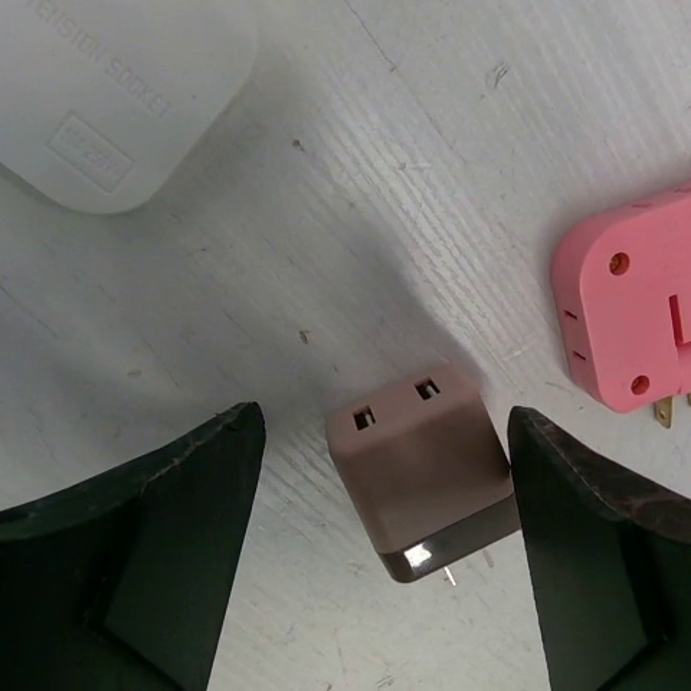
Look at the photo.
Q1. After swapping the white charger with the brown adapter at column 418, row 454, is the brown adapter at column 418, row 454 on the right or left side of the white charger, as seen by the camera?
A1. left

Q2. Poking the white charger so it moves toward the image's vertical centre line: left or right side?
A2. left

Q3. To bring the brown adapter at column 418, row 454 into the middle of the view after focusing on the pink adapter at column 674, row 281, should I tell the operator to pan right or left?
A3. left

